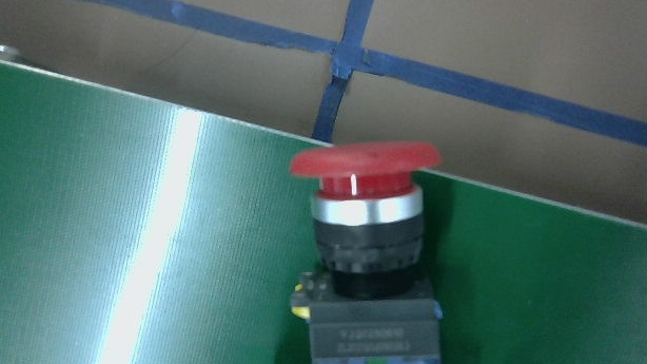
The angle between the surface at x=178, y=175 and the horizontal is 0°.
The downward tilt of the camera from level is 85°.
